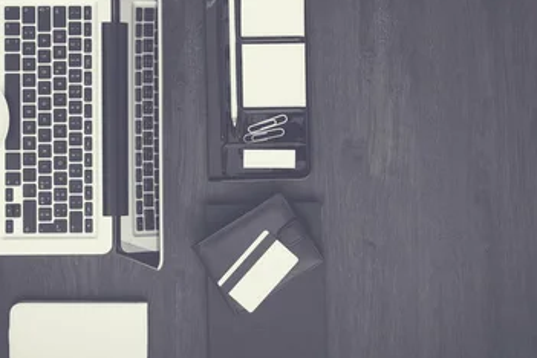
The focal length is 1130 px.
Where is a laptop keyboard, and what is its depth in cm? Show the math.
Location: (48, 121)
Opposite edges: (48, 8), (48, 234)
Size in the image = 234 − 8 = 226 px
True size ≈ 27.4 cm
Depth = focal length × true size / size in the image = 1130 × 27.4 / 226 = 137.0 cm
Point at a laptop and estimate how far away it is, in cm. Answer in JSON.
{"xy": [69, 117], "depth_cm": 136.0}
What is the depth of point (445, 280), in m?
1.40
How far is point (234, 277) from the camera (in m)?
1.36
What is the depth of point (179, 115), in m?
1.39
